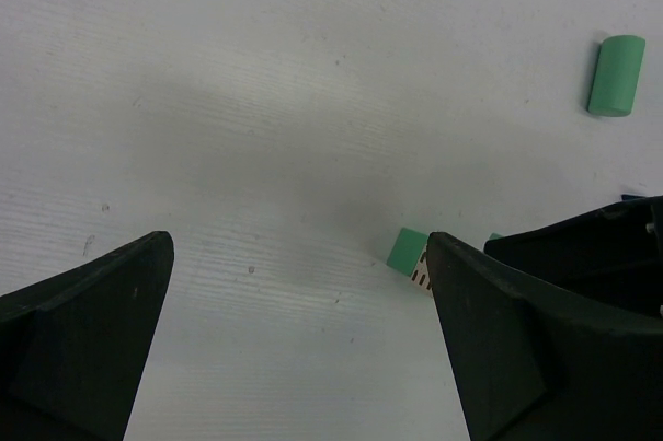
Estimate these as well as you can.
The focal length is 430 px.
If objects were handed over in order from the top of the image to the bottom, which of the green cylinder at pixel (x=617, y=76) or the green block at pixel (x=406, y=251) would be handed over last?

the green block

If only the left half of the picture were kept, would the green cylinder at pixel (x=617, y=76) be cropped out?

yes

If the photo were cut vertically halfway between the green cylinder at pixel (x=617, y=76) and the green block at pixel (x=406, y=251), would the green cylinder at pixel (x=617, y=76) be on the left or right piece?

right

